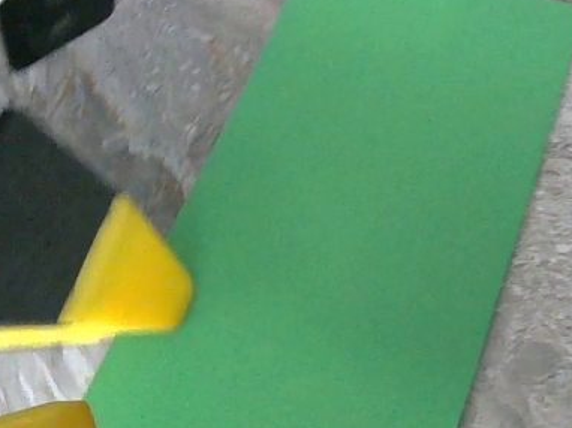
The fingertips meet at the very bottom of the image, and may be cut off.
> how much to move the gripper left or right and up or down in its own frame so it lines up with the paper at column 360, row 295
The gripper should go 0.3 cm right and 3.0 cm down.
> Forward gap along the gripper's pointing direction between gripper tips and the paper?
Roughly 8.1 cm.
